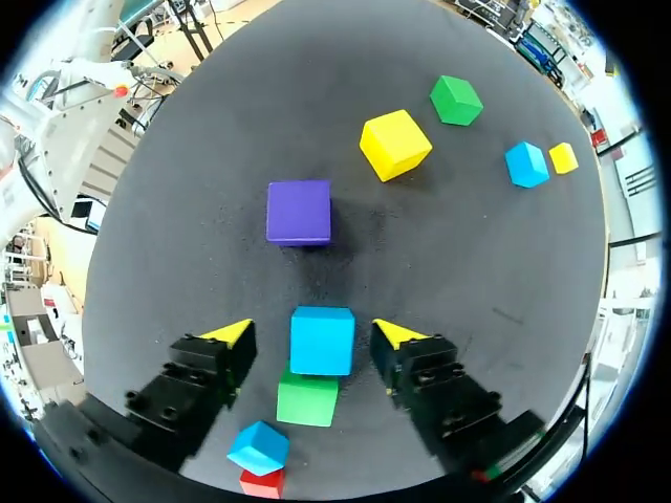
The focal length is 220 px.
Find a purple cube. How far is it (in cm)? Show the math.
Position in the image: (299, 212)
Endpoints: (266, 213), (330, 213)
Size in the image = 330 − 266 = 64 px
Physical size ≈ 3.0 cm
Depth = focal length × physical size ÷ size in the image = 220 × 3.0 ÷ 64 = 10.3 cm
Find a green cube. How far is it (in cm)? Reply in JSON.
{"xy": [308, 400], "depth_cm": 9.1}
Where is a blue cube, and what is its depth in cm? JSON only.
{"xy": [322, 342], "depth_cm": 9.4}
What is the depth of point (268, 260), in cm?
12.9
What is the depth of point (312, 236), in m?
0.101
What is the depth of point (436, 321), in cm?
12.3
